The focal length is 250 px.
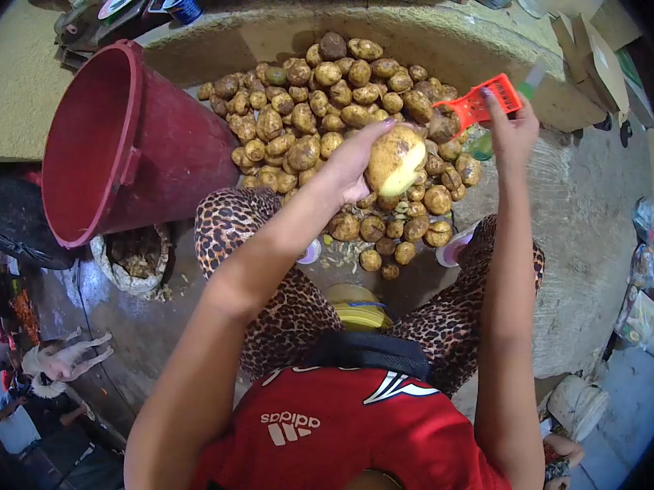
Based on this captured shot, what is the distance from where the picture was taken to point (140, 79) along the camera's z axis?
0.26 metres

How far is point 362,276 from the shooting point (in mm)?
795

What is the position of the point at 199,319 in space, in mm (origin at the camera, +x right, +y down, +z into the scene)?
(-144, 86, 253)

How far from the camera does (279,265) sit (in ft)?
0.99

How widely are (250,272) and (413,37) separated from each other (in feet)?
2.10

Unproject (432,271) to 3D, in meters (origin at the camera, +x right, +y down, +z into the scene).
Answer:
(0.350, 0.086, 0.781)

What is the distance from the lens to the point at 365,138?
26.7 cm

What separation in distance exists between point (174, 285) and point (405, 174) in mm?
914

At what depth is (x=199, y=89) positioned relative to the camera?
0.71 m

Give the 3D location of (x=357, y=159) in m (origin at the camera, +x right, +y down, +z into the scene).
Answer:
(0.035, -0.097, 0.273)

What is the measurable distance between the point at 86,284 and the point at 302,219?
1.39 metres

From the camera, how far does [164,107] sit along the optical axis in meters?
0.34

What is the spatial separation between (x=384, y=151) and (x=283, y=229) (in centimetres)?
14.6

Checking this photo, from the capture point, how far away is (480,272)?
356 mm

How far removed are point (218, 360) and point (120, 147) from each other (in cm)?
33.3

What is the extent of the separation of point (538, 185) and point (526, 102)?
672 mm

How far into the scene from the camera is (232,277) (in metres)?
0.28

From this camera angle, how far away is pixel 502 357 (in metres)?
0.24
